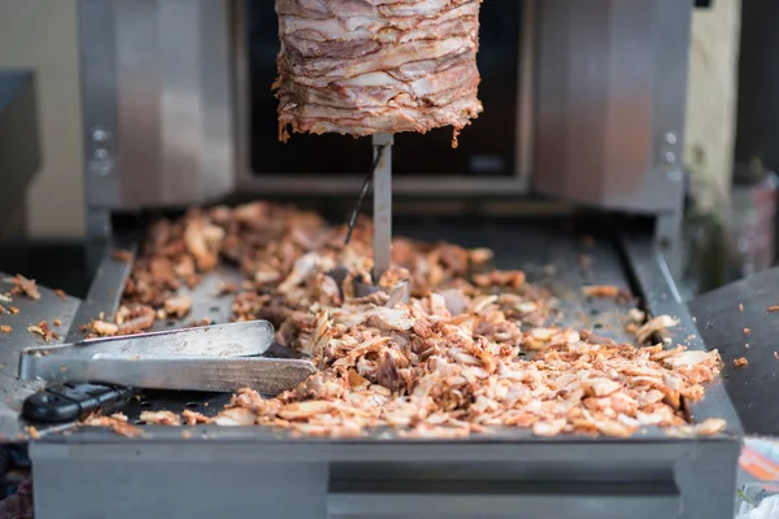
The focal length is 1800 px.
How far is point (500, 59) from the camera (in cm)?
180.2
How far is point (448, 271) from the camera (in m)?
1.717
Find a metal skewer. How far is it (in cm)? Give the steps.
Position in the image: (382, 204)
Edges: (377, 282), (383, 134)
Apparent size = sqrt((383 - 377)^2 + (282 - 134)^2) = 148 px
Actual size: about 12.5 cm
Depth = focal length * actual size / apparent size = 1800 * 12.5 / 148 = 152.0 cm
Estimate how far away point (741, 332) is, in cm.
150.4
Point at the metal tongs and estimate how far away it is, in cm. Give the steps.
Position in the image: (173, 360)
Edges: (20, 362), (310, 362)
Apparent size = 310 - 20 = 290 px
Actual size: about 22.4 cm
Depth = focal length * actual size / apparent size = 1800 * 22.4 / 290 = 139.0 cm
